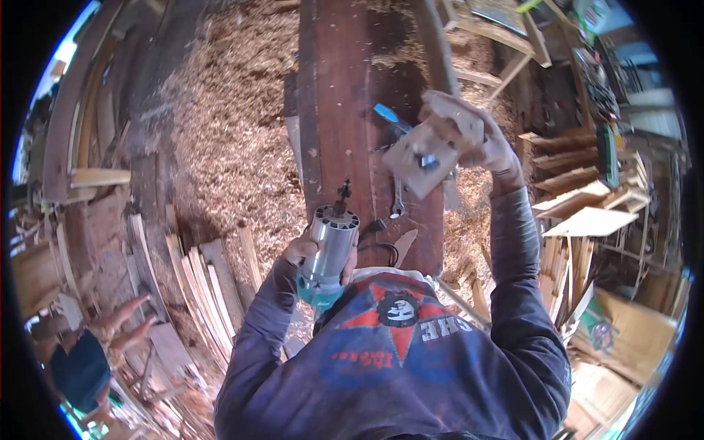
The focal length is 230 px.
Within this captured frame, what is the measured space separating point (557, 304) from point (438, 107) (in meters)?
2.322

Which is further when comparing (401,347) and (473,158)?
(401,347)

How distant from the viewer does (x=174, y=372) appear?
1.293 metres

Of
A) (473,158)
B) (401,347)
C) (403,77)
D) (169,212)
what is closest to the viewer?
(473,158)

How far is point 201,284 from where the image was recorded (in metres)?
1.252

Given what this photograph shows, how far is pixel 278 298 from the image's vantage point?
38.8 centimetres

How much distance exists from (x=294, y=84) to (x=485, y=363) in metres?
0.764

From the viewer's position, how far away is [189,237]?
1.298m

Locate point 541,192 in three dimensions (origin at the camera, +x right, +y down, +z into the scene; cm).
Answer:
(174.9, -30.6, 154.9)

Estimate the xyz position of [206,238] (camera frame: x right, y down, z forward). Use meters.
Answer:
(-1.031, 0.095, 1.324)

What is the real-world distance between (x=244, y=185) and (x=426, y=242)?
1144 mm

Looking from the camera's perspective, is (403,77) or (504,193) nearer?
(504,193)

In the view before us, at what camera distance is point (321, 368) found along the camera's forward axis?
0.780 feet

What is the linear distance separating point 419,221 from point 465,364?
484 mm

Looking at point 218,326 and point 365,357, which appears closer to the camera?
point 365,357

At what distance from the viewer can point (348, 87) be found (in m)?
0.572

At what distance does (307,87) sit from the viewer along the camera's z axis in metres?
0.566

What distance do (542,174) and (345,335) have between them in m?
2.069

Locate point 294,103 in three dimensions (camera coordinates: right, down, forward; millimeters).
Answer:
(-175, -353, 573)

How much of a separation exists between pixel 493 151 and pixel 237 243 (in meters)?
1.481

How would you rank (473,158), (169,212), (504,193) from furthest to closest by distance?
(169,212) → (504,193) → (473,158)

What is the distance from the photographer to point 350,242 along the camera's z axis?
0.329m

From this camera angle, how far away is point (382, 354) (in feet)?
0.828
